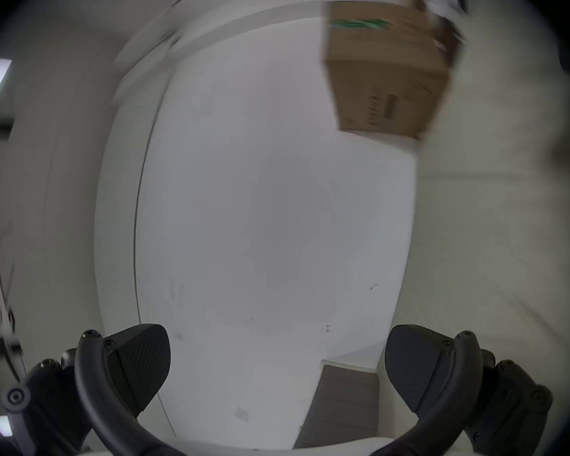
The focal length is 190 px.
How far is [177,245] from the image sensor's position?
0.487 meters

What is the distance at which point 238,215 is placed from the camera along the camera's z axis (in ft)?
1.472

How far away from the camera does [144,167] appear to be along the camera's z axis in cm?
50.2

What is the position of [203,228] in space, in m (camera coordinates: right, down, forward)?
(-0.210, 0.001, 0.470)

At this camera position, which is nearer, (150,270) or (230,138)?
(230,138)

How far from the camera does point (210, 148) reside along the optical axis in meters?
0.457

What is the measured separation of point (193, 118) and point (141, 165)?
0.234m

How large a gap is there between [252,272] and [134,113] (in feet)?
2.423

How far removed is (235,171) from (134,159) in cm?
40.8

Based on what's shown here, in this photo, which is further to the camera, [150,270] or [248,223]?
[150,270]

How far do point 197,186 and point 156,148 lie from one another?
23.2cm

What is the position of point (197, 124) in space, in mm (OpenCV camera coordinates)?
(-246, -300, 466)

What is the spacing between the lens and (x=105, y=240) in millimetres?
482

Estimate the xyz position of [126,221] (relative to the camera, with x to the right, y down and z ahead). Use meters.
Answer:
(-0.527, -0.029, 0.501)

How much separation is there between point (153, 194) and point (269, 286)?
0.444 m

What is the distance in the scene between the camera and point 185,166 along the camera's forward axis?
474 mm

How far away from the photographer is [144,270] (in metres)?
0.519

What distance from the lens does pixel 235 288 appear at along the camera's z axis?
1.505 feet

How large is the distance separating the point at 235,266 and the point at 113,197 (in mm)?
517

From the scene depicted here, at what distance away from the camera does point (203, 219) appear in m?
0.468
